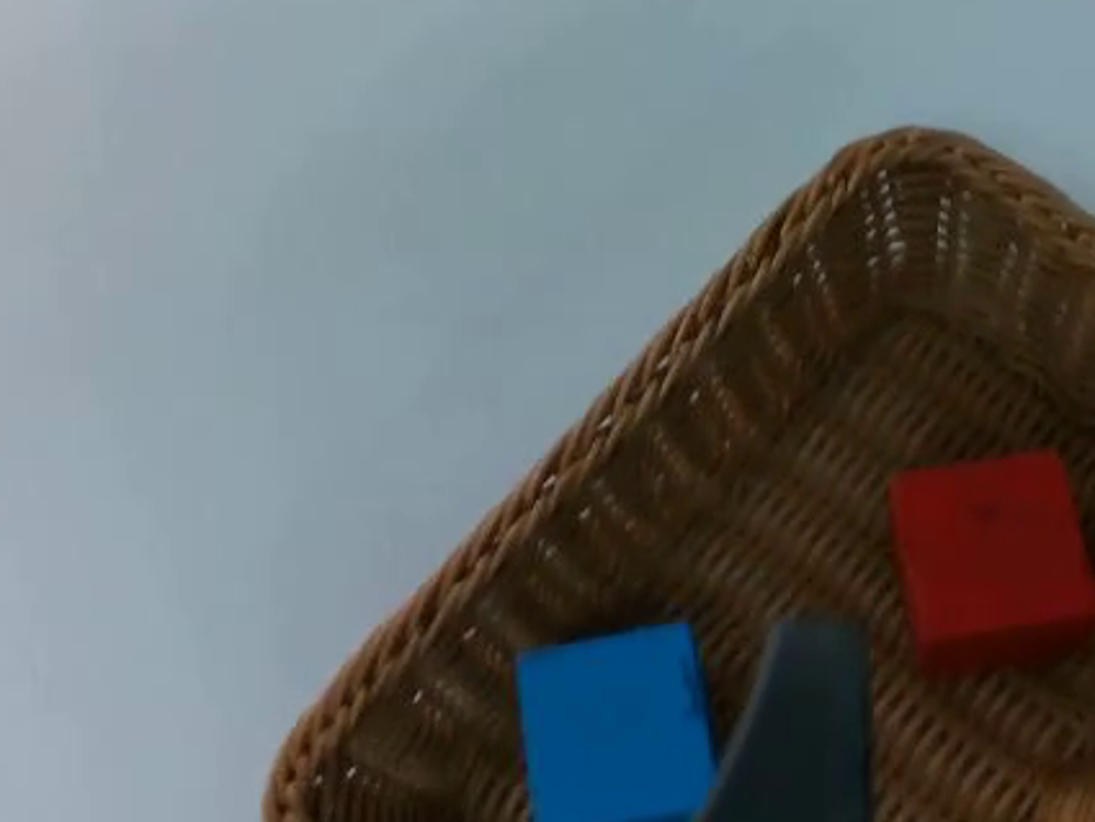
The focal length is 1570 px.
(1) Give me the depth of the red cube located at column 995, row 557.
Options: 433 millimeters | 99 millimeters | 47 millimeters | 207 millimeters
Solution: 433 millimeters
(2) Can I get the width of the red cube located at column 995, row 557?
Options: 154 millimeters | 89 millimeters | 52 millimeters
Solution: 52 millimeters
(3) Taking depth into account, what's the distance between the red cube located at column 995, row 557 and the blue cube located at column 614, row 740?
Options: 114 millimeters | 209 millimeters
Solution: 114 millimeters
